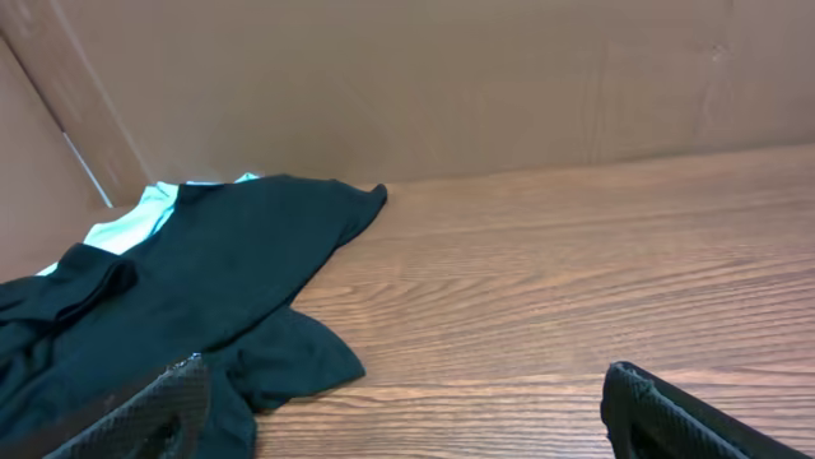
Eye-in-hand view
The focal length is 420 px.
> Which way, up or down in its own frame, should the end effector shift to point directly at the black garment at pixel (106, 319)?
The gripper should go down.
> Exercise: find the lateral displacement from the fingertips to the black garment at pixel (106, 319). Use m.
Best guess: 0.240m to the left.
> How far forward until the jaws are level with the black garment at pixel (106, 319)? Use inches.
Close to 7.4in.
